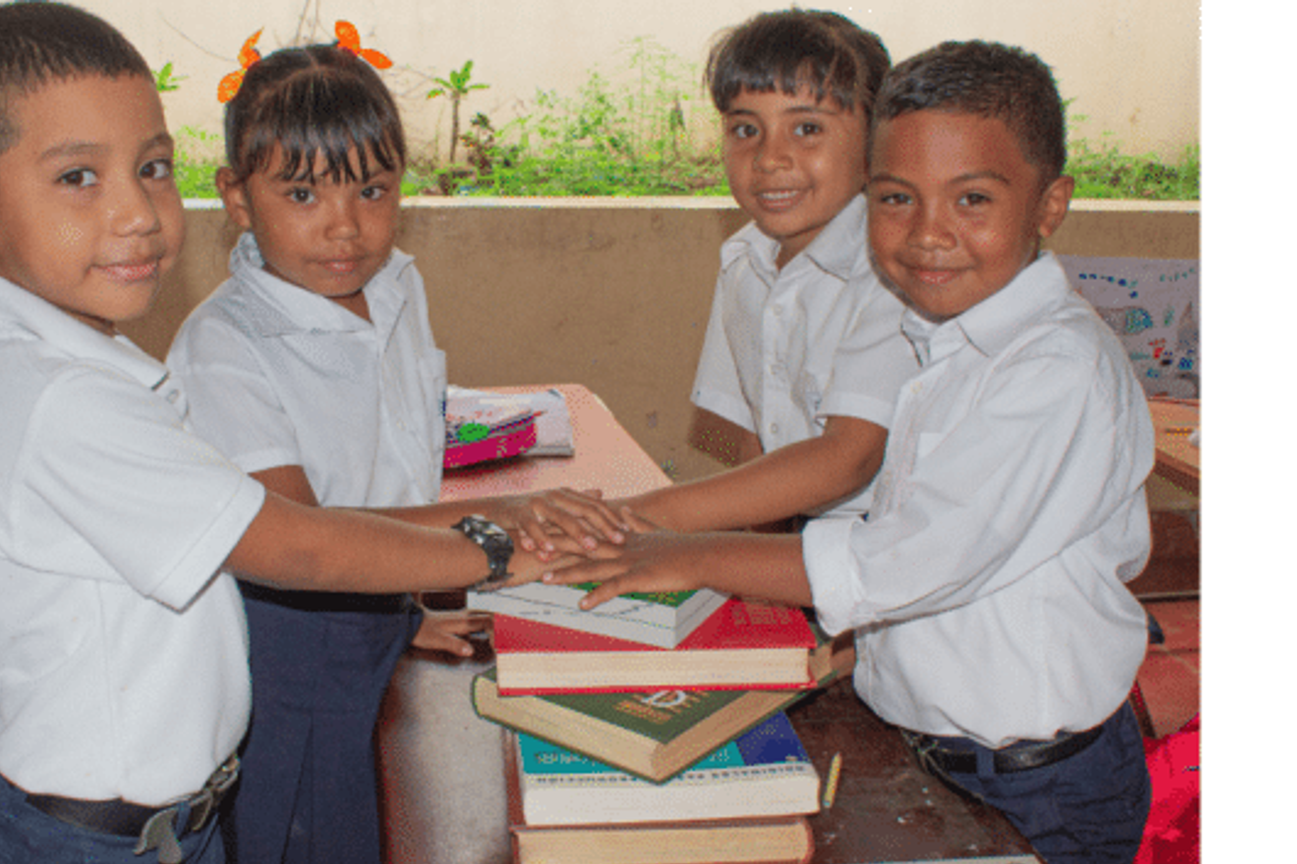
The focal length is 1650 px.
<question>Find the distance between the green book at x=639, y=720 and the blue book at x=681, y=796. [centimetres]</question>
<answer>6.4 centimetres</answer>
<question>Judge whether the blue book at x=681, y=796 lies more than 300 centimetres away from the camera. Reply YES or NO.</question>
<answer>NO</answer>
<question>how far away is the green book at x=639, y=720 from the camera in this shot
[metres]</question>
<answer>1.219 metres</answer>
